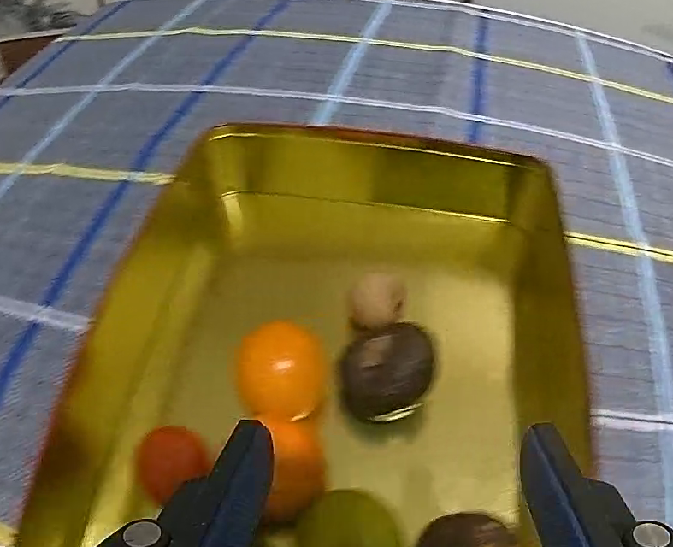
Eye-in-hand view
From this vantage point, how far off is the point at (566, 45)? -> 44.5 centimeters
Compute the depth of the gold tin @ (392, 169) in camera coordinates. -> 26.1 centimeters
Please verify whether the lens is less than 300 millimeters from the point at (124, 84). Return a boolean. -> False
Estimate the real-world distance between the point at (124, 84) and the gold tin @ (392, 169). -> 26.4 centimeters
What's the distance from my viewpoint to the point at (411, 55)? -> 41.0 centimeters
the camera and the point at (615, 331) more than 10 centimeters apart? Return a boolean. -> True
